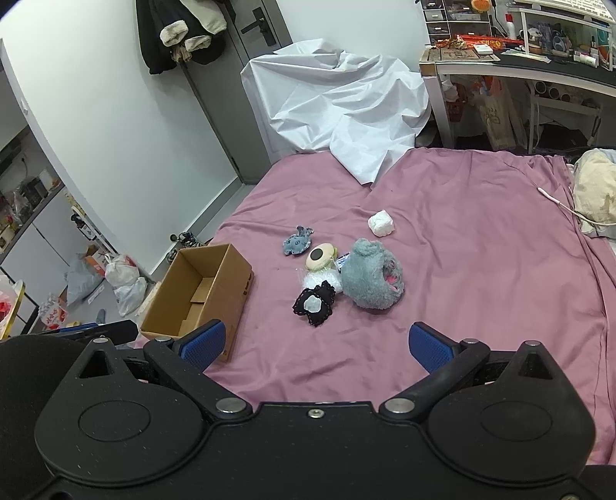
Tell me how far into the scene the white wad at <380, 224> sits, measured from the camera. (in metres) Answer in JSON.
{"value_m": 0.510}
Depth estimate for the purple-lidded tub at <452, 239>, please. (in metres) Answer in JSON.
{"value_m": null}
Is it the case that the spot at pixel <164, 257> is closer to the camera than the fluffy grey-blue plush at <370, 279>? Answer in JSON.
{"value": false}
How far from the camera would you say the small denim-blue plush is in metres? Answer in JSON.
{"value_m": 0.572}
